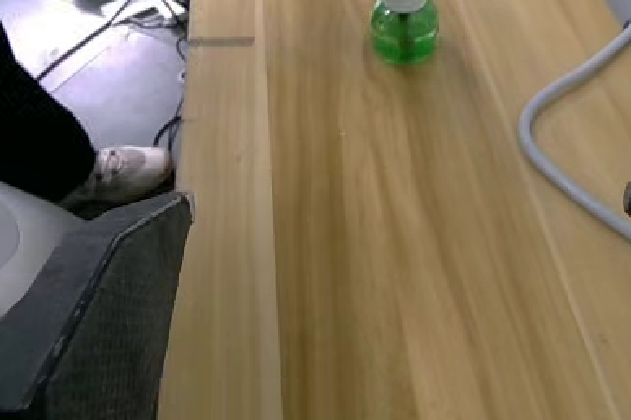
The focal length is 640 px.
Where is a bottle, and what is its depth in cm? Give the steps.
Position in the image: (404, 21)
Endpoints: (378, 0), (431, 0)
Apparent size = 431 - 378 = 53 px
Real size ~ 3.4 cm
Depth = focal length * real size / apparent size = 640 * 3.4 / 53 = 41.1 cm
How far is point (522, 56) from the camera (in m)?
0.42
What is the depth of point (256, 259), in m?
0.33
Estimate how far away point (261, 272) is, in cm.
32.4
